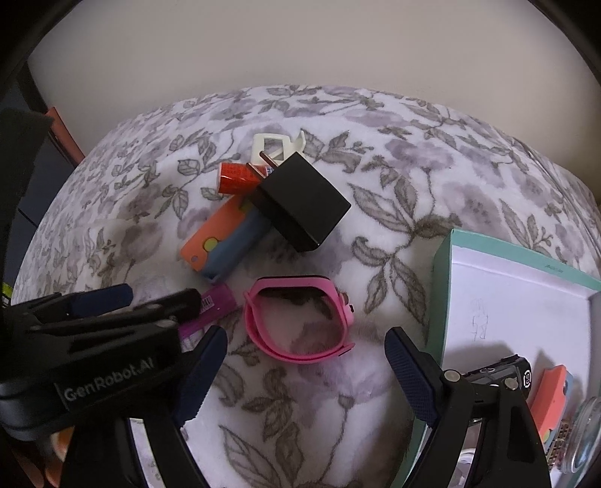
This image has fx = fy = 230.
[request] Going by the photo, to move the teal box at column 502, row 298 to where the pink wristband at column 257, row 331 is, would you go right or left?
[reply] left
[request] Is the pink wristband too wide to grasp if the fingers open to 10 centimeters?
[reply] no
